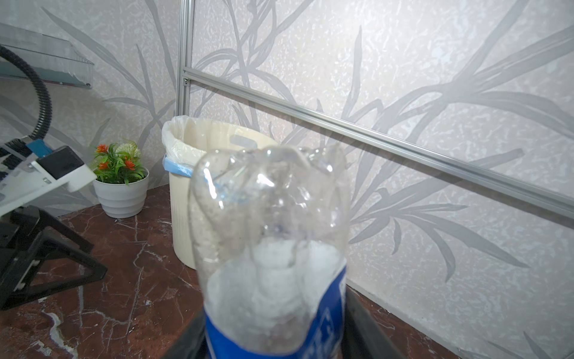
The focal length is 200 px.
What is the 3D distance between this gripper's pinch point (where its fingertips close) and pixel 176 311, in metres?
0.429

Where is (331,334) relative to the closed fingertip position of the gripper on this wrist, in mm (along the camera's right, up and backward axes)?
(18, 3, 27)

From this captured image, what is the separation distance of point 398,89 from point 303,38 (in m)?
0.269

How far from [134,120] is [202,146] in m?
0.309

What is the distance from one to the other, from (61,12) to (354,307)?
76.8 centimetres

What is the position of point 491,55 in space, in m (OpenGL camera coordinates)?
(0.395, 0.219, -0.377)

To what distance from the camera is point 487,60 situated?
0.380 metres

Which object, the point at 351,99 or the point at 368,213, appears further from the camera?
the point at 368,213

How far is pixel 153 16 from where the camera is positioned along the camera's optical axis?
610 millimetres

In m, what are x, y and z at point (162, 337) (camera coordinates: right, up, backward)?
(-0.214, -0.267, -0.368)

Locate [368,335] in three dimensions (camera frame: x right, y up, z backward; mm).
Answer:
(28, -46, -63)

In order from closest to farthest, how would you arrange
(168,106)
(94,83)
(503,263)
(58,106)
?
(503,263) < (58,106) < (94,83) < (168,106)

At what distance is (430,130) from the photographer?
1.471ft

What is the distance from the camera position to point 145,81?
2.159 ft

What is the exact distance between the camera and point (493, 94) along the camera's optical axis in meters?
0.388

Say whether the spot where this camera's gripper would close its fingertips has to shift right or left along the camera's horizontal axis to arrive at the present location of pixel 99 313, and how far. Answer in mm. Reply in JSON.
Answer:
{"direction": "left", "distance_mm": 333}

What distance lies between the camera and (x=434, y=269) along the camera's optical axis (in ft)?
1.667

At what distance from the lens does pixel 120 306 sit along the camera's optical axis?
1.292 feet

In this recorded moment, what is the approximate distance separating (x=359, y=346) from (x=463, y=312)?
658 mm

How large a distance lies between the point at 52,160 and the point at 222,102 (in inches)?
21.27

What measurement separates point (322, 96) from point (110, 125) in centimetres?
64.5

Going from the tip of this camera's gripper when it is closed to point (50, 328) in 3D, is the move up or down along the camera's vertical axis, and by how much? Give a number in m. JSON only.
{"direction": "down", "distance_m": 0.182}

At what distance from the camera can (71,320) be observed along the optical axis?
35.6cm

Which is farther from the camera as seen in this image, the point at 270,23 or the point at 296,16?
the point at 270,23

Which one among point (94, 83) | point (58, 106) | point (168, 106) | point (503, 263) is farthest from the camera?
point (168, 106)

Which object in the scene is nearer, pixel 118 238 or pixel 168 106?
pixel 118 238

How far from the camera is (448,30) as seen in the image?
1.299 feet
